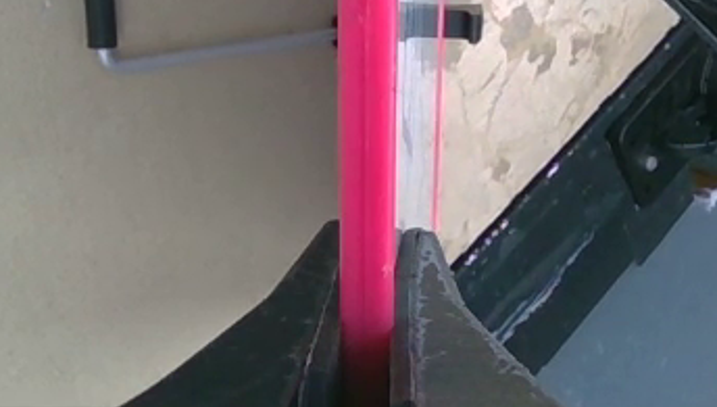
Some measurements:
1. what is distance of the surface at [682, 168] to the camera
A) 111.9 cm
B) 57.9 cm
B
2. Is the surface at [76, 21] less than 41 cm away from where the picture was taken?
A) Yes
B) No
A
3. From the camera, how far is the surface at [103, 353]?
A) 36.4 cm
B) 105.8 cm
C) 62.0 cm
A
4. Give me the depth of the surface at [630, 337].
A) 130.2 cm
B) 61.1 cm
B
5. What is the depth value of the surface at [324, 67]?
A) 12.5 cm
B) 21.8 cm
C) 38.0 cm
C
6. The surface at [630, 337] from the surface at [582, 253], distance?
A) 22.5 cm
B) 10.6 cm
B
